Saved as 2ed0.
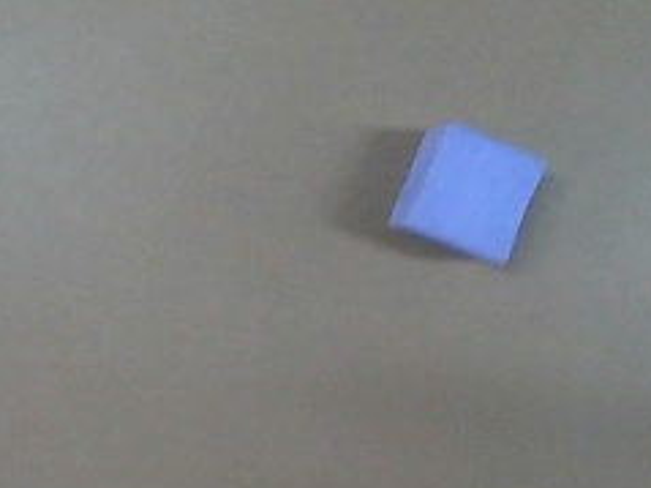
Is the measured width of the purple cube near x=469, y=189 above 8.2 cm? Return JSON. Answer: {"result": false}
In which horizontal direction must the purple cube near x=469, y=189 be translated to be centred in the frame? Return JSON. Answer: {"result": "left"}
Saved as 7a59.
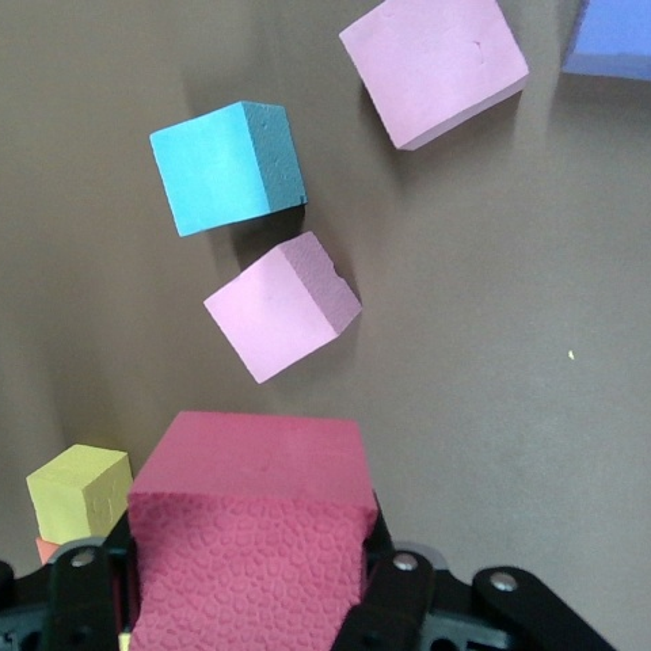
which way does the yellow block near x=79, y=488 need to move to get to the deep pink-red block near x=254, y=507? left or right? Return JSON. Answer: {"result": "right"}
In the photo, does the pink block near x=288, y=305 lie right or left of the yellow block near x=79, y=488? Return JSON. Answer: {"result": "right"}
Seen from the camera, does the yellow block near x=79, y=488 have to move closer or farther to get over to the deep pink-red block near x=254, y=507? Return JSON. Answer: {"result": "closer"}
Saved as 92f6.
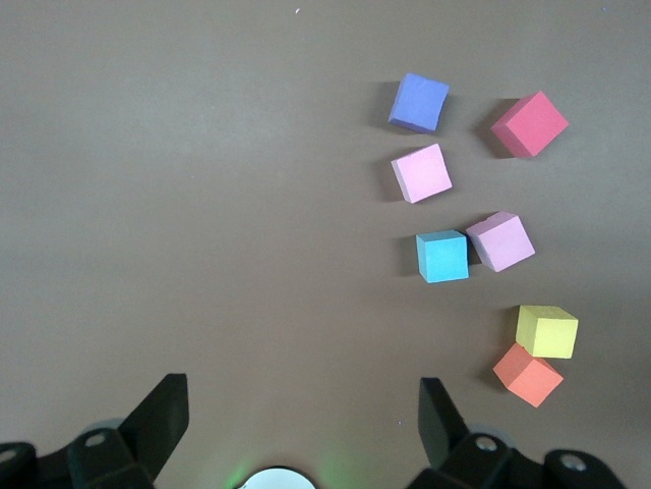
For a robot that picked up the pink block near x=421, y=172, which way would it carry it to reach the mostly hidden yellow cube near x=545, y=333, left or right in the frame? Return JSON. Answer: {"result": "right"}
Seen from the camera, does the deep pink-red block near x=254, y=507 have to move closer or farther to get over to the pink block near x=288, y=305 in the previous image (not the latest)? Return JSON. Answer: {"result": "farther"}
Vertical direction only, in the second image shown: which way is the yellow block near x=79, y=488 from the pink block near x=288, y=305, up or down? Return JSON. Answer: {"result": "down"}
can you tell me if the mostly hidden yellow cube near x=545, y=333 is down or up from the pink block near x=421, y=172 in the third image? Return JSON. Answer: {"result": "down"}
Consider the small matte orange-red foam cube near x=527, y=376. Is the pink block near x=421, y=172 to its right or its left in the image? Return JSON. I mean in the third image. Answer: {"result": "left"}
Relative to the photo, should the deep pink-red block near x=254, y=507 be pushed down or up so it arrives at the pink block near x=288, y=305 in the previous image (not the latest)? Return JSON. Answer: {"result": "up"}
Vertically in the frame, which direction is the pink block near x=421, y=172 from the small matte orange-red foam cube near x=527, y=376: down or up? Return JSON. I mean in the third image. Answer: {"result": "up"}
